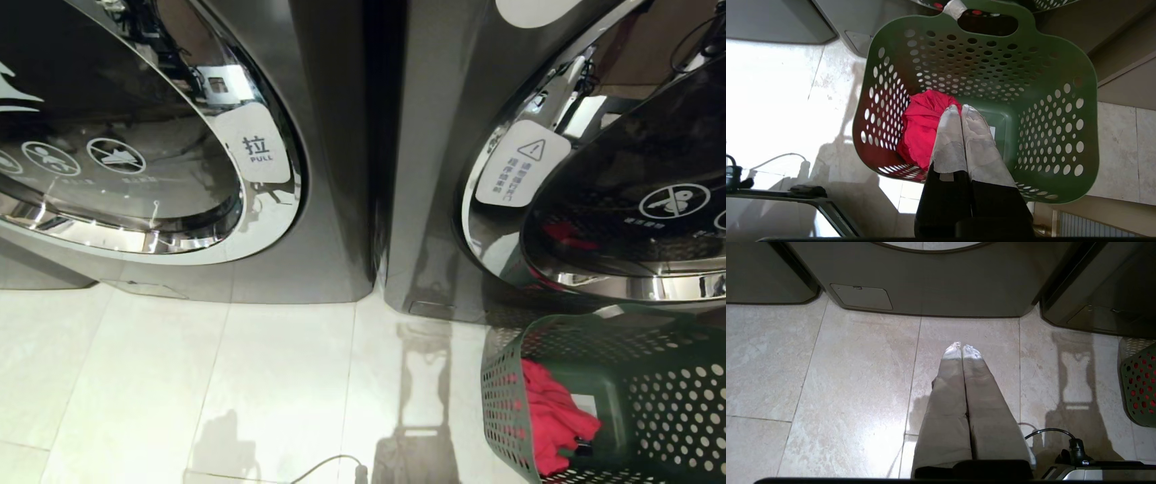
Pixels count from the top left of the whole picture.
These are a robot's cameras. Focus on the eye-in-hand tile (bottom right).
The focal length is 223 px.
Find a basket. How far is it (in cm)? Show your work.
Position in the image: (1140, 389)
Edges: (1137, 352), (1137, 423)
Apparent span = 423 − 352 = 71 px
Physical span ≈ 20.4 cm
Distance from the camera = focal length × physical span ÷ apparent span = 223 × 20.4 ÷ 71 = 64.1 cm
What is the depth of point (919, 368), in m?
0.700
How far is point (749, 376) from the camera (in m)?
0.695
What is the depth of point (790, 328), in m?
0.734
